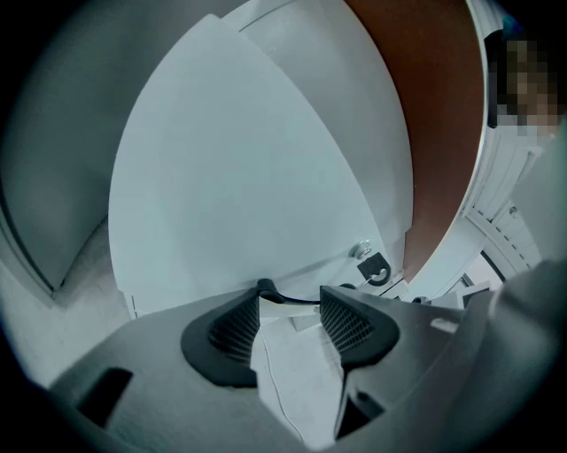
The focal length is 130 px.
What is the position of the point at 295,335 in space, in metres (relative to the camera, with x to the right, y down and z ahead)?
(0.045, 0.676, 0.669)

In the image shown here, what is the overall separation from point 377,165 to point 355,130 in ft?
0.137

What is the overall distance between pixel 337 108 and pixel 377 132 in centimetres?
4.1

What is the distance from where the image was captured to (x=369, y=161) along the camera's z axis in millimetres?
95

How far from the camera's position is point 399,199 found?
0.139m

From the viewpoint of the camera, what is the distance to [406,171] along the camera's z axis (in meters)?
0.112

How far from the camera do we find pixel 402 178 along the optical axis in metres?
0.117

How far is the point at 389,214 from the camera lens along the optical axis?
0.505 feet

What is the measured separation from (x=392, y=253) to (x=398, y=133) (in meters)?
0.335

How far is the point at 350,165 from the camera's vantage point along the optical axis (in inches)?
3.70

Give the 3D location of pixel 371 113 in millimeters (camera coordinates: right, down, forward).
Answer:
(59, -78, 69)

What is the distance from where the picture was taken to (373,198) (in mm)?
126

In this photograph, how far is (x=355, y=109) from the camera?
0.217 ft

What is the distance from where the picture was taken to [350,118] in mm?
70

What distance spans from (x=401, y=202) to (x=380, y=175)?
2.95 inches

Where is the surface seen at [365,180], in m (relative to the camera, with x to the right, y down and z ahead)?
(0.069, -0.039, 0.107)
